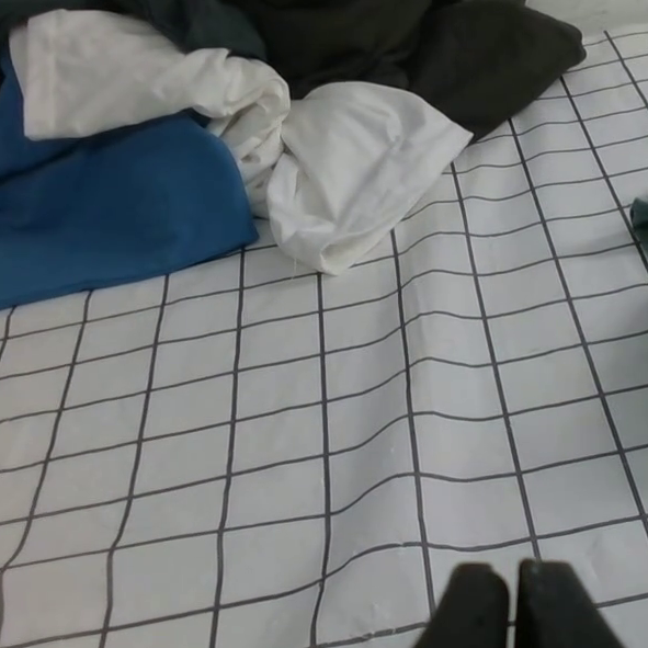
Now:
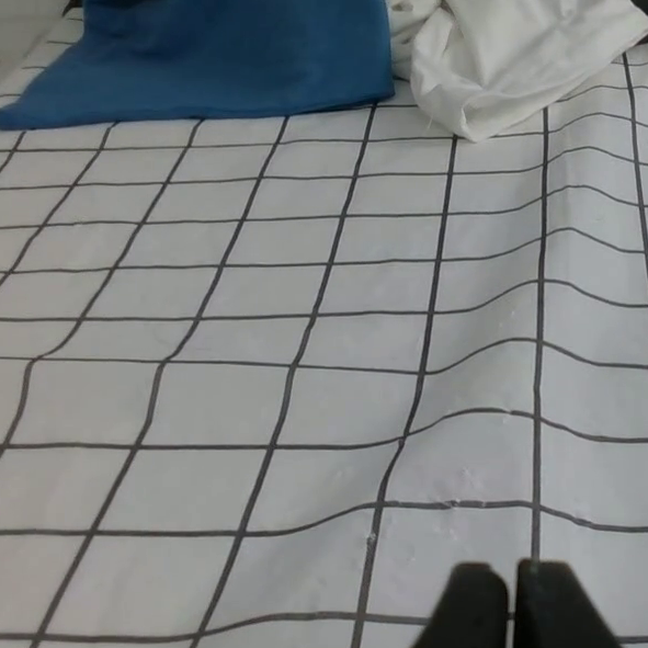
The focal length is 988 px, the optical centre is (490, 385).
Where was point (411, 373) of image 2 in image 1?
[319, 516]
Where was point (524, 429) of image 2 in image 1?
[416, 557]
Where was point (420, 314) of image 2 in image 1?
[317, 457]
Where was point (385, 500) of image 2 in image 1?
[316, 643]
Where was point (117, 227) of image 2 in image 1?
[40, 418]
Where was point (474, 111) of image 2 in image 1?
[330, 247]
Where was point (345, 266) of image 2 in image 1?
[247, 422]
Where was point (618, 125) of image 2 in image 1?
[455, 241]
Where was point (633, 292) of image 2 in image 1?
[487, 405]
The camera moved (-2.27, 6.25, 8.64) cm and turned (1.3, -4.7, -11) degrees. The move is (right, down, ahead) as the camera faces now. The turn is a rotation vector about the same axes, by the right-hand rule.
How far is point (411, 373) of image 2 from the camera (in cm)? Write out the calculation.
In image 1: (319, 516)
Lens distortion: small
Corrected for the turn = (319, 516) rotated by (-1.3, 4.7, 11) degrees = (377, 510)
Shift in y = 510 - 373 = 137 px
Pixels from centre = 510 - 385 = 125 px
Depth = (focal length × move down - pixels from centre × move ahead) / shift = (988 × 6.25 - 125 × 8.64) / 137 = (6175 - 1080) / 137 = 5095 / 137 = 37.2 cm
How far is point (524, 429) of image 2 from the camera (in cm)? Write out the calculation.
In image 1: (416, 557)
Lens distortion: small
Corrected for the turn = (416, 557) rotated by (-1.3, 4.7, 11) degrees = (463, 570)
Shift in y = 570 - 429 = 141 px
Pixels from centre = 570 - 385 = 185 px
Depth = (focal length × move down - pixels from centre × move ahead) / shift = (988 × 6.25 - 185 × 8.64) / 141 = (6175 - 1598.4) / 141 = 4576.6 / 141 = 32.5 cm
